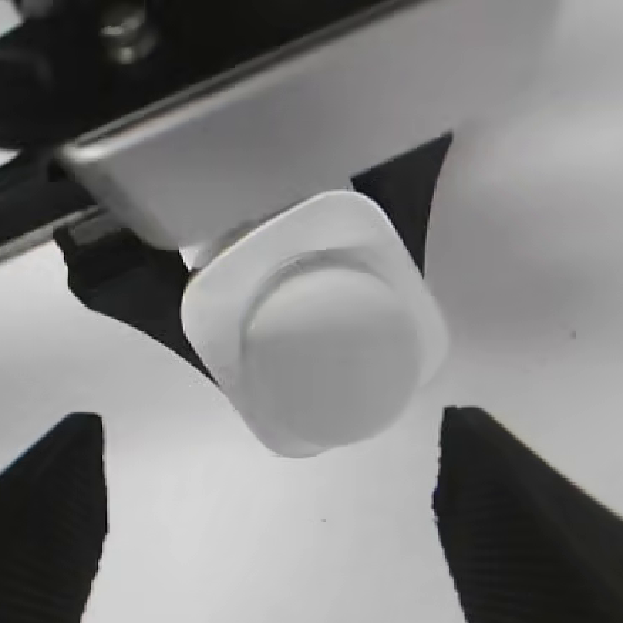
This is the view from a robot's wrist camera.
(1) Distance from the end of the fingers to the cap seen at x=330, y=350, please.
Solution: about 38 mm
